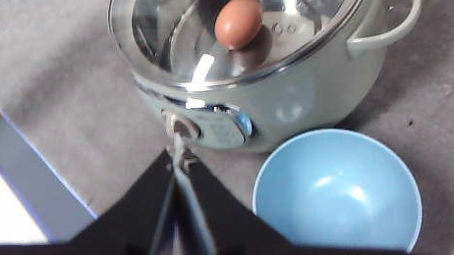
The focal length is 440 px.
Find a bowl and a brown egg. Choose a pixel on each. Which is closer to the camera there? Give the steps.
Bowl: pixel (334, 189), depth: about 38.3 cm
Brown egg: pixel (239, 23), depth: about 42.8 cm
Compare the depths: 38.3 < 42.8
Closer to the camera: bowl
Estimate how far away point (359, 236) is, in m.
0.357
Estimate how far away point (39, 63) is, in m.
0.656
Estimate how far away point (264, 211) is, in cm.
36.9
